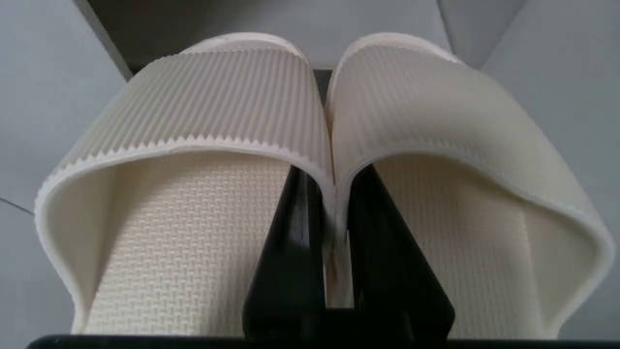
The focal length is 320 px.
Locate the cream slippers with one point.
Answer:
(213, 145)

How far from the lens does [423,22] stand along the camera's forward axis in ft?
1.038
